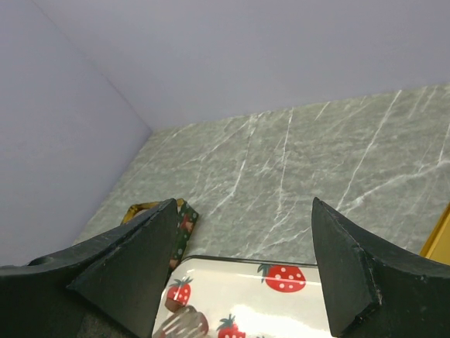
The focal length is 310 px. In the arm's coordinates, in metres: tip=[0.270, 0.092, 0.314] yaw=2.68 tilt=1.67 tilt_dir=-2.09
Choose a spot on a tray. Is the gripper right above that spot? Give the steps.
Tray: pixel (264, 308)
Spot straight below the gripper: below the image
Offset right in the image ≈ -0.142 m
Offset up in the image ≈ 0.083 m
Image right, in the arm's axes = (cos(yaw), sin(yaw)) = (cos(2.68), sin(2.68)) = (-0.895, 0.445)
Image up, in the arm's axes = (-sin(yaw), cos(yaw)) = (-0.445, -0.895)
Move = offset right * image right + offset up * image up = -0.142 * (-0.895, 0.445) + 0.083 * (-0.445, -0.895) = (0.090, -0.137) m
Target = tip + move = (0.270, 0.092) + (0.090, -0.137) = (0.360, -0.045) m
Distance to move = sqrt(0.090^2 + (-0.137)^2) = 0.164 m
Lined up (within 0.02 m)? 0.164 >= 0.02, so no
